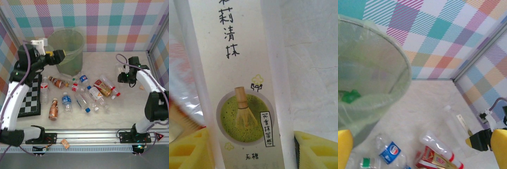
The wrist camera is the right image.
Query: Tell me how far into the scene the blue-label bottle at (389,153) sits, measured from the camera. Answer in cm. Reply in plain English.
Result: By my estimate, the blue-label bottle at (389,153) is 40.4 cm from the camera.
Query: Tell me how far into the scene the spot at pixel (444,29) sits, measured from the camera. Answer in cm. Reply in plain English.
Result: By my estimate, the spot at pixel (444,29) is 60.3 cm from the camera.
Query: Tell me how far into the scene the spot at pixel (414,157) sits, measured from the camera. Answer in cm. Reply in plain English.
Result: By my estimate, the spot at pixel (414,157) is 48.8 cm from the camera.
Query: Tell me how far into the scene the bin at (362,88) sits, measured from the camera. Answer in cm. Reply in plain English.
Result: By my estimate, the bin at (362,88) is 49.2 cm from the camera.
Query: Tell me how far into the scene the table at (419,102) sits, measured from the camera. Answer in cm. Reply in plain English.
Result: By my estimate, the table at (419,102) is 67.5 cm from the camera.
Query: Tell me how far into the scene the spot at pixel (362,121) sits, measured from the camera. Answer in cm. Reply in plain English.
Result: By my estimate, the spot at pixel (362,121) is 22.1 cm from the camera.
Query: Compute the depth of the spot at pixel (405,138) in camera coordinates. Answer in cm. Reply in plain English.
Result: The camera sees the spot at pixel (405,138) at a depth of 51.9 cm.
